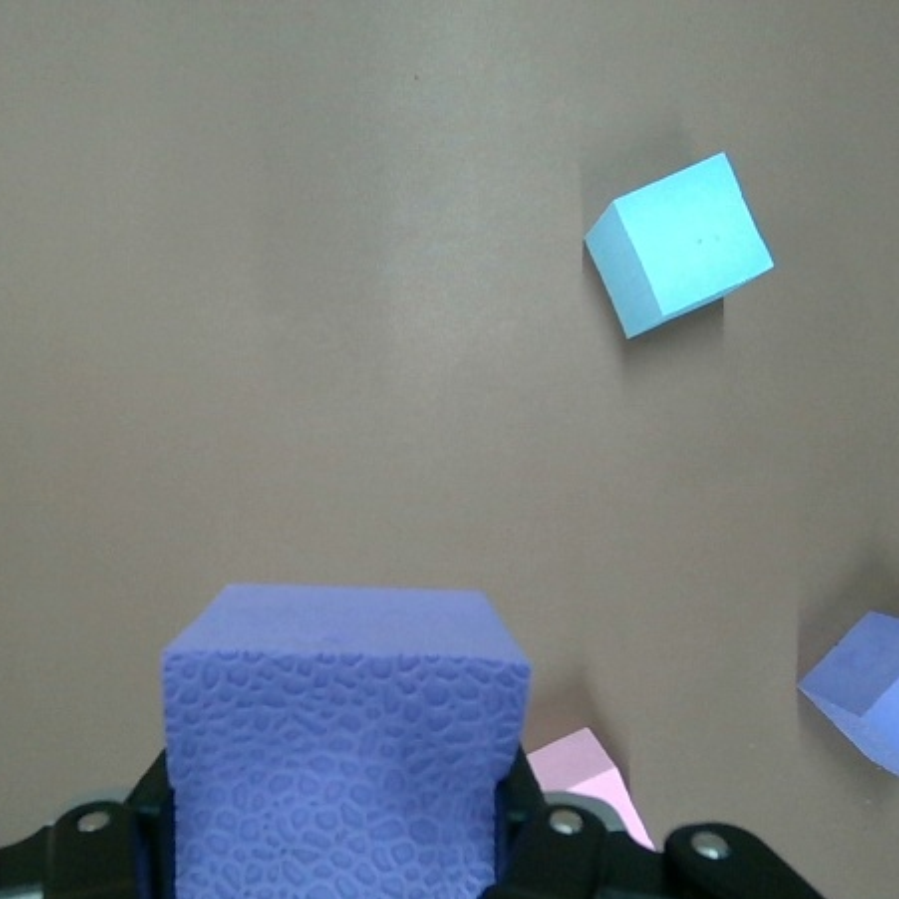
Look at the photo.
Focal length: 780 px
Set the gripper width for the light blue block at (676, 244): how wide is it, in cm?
7.5
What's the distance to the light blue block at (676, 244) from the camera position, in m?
0.366
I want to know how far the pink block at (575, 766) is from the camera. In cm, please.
38.8
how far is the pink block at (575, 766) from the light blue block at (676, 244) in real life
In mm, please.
261
